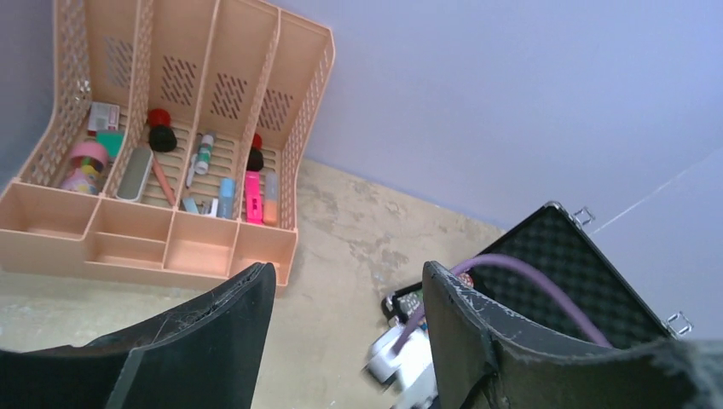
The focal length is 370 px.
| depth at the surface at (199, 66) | 58.4 centimetres |
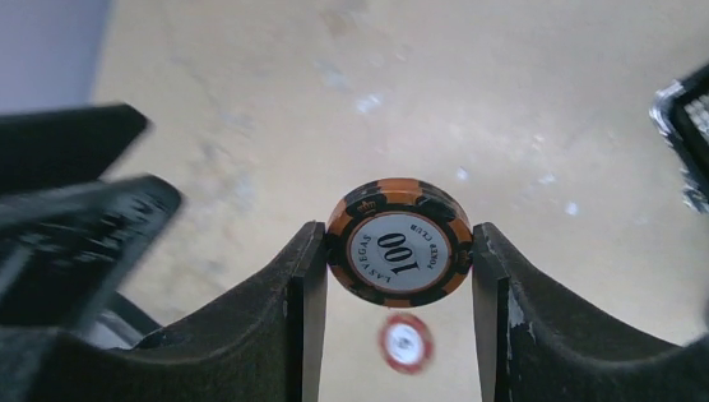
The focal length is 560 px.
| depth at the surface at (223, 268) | 47.0 centimetres |
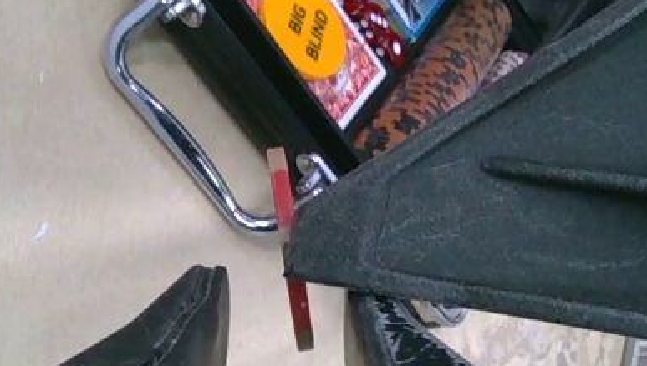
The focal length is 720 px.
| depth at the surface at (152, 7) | 27.6 centimetres |
